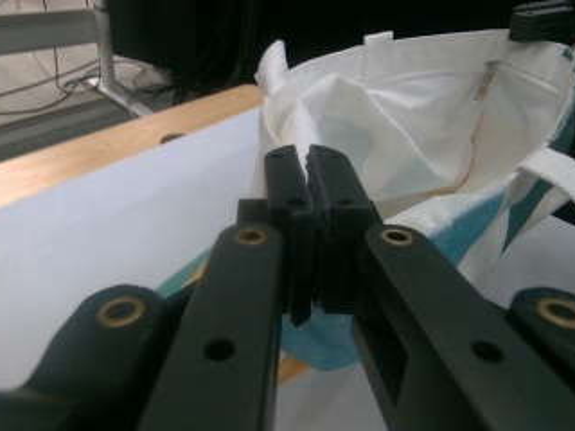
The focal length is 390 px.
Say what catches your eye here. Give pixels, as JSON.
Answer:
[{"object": "bag", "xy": [433, 135]}]

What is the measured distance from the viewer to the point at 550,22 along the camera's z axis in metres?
0.300

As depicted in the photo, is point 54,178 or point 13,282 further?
point 54,178

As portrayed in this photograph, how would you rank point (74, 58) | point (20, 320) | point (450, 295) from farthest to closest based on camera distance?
point (74, 58) → point (20, 320) → point (450, 295)

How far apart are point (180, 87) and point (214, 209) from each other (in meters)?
1.825

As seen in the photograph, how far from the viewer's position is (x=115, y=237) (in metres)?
0.360

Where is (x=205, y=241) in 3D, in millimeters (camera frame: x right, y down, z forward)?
(-80, 26, 381)

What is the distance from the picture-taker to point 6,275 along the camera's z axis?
30.8cm

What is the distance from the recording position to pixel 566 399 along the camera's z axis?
0.156 feet

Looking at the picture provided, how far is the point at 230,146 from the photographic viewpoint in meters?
0.518

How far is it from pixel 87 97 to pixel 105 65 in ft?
0.588

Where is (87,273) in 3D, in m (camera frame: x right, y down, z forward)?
(-0.170, 0.050, 0.324)

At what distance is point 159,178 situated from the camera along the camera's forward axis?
440mm

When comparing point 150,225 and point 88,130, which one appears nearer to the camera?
point 150,225

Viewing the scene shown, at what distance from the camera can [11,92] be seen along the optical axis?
5.738 ft

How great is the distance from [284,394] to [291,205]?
0.231 m

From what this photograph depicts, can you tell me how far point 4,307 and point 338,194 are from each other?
308mm

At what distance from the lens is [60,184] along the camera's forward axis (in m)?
0.402
